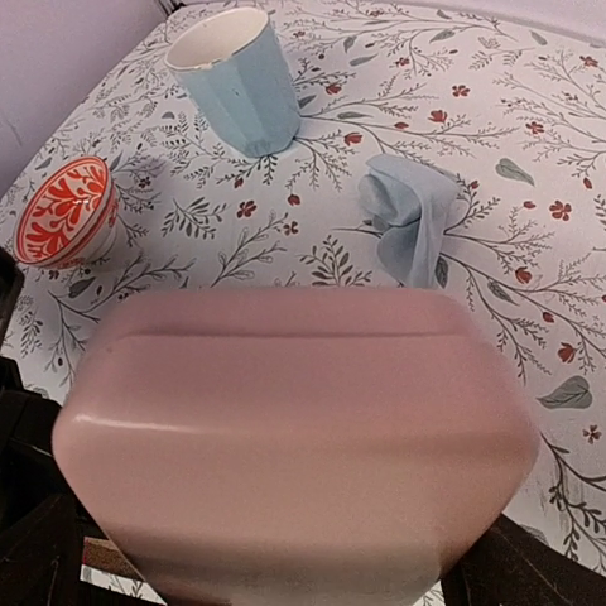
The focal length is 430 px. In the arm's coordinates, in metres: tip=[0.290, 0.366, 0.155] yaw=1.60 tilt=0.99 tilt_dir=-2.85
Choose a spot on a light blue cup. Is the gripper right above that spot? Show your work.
Light blue cup: pixel (229, 62)
Spot straight below the gripper: (257, 520)
Gap right in the picture ≈ -0.026 m
Gap up in the picture ≈ 0.260 m
Picture right, in the arm's axes = (cos(yaw), sin(yaw)) = (cos(1.60), sin(1.60)) = (-0.029, 1.000)
Picture up, in the arm's axes = (-sin(yaw), cos(yaw)) = (-1.000, -0.029)
Move = gap right · picture right + gap up · picture up = -0.026 · (-0.029, 1.000) + 0.260 · (-1.000, -0.029) = (-0.259, -0.034) m
Target = tip + move = (0.290, 0.366) + (-0.259, -0.034) = (0.031, 0.332) m
Distance to move = √((-0.259)² + (-0.034)²) = 0.261 m
Lined up (within 0.02 m)? 0.261 ≥ 0.02, so no
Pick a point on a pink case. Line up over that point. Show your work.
Pink case: pixel (288, 447)
Spot straight below the gripper: (257, 520)
Gap right in the picture ≈ 0.025 m
Gap up in the picture ≈ 0.008 m
Picture right, in the arm's axes = (cos(yaw), sin(yaw)) = (cos(1.60), sin(1.60)) = (-0.029, 1.000)
Picture up, in the arm's axes = (-sin(yaw), cos(yaw)) = (-1.000, -0.029)
Move = gap right · picture right + gap up · picture up = 0.025 · (-0.029, 1.000) + 0.008 · (-1.000, -0.029) = (-0.009, 0.025) m
Target = tip + move = (0.290, 0.366) + (-0.009, 0.025) = (0.281, 0.391) m
Distance to move = √((-0.009)² + 0.025²) = 0.027 m
Already lined up (within 0.02 m)? 0.027 ≥ 0.02, so no
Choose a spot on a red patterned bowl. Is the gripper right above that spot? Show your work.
Red patterned bowl: pixel (66, 224)
Spot straight below the gripper: (257, 520)
Gap right in the picture ≈ -0.244 m
Gap up in the picture ≈ 0.257 m
Picture right, in the arm's axes = (cos(yaw), sin(yaw)) = (cos(1.60), sin(1.60)) = (-0.029, 1.000)
Picture up, in the arm's axes = (-sin(yaw), cos(yaw)) = (-1.000, -0.029)
Move = gap right · picture right + gap up · picture up = -0.244 · (-0.029, 1.000) + 0.257 · (-1.000, -0.029) = (-0.250, -0.251) m
Target = tip + move = (0.290, 0.366) + (-0.250, -0.251) = (0.040, 0.115) m
Distance to move = √((-0.250)² + (-0.251)²) = 0.354 m
Lined up (within 0.02 m)? 0.354 ≥ 0.02, so no
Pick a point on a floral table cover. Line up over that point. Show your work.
Floral table cover: pixel (537, 116)
Spot straight below the gripper: (257, 520)
Gap right in the picture ≈ 0.191 m
Gap up in the picture ≈ 0.255 m
Picture right, in the arm's axes = (cos(yaw), sin(yaw)) = (cos(1.60), sin(1.60)) = (-0.029, 1.000)
Picture up, in the arm's axes = (-sin(yaw), cos(yaw)) = (-1.000, -0.029)
Move = gap right · picture right + gap up · picture up = 0.191 · (-0.029, 1.000) + 0.255 · (-1.000, -0.029) = (-0.261, 0.184) m
Target = tip + move = (0.290, 0.366) + (-0.261, 0.184) = (0.029, 0.550) m
Distance to move = √((-0.261)² + 0.184²) = 0.319 m
Already lined up (within 0.02 m)? 0.319 ≥ 0.02, so no
